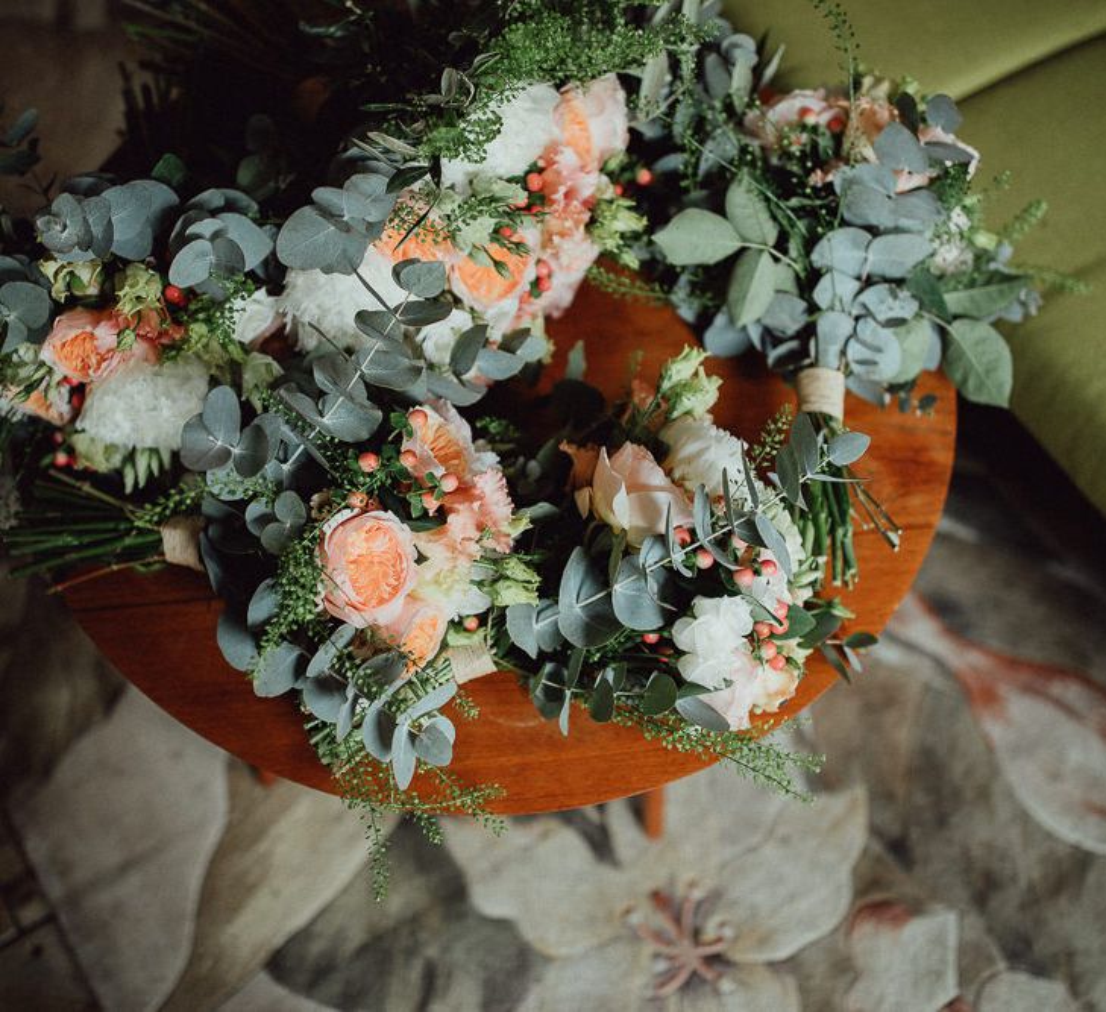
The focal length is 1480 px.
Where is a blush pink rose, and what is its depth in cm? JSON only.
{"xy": [366, 566], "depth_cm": 93.1}
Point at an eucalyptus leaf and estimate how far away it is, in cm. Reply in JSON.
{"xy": [584, 603], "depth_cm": 98.4}
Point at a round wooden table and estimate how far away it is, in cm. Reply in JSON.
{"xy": [509, 718], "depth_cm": 107.0}
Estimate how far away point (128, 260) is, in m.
1.038
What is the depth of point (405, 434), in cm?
99.5
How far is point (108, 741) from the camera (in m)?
1.441
